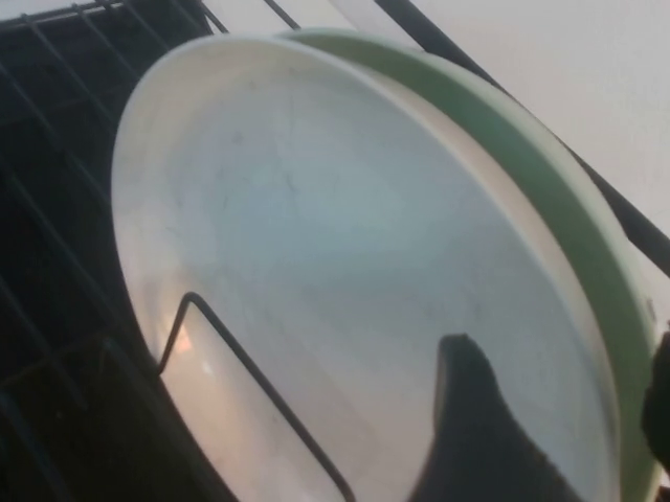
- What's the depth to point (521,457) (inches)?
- 2.9in from the camera.
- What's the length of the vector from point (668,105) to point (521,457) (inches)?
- Somewhere around 9.8in.
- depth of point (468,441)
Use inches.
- It's about 3.1in away.
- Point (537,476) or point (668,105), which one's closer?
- Point (537,476) is closer to the camera.
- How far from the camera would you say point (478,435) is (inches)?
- Roughly 3.1in from the viewpoint.
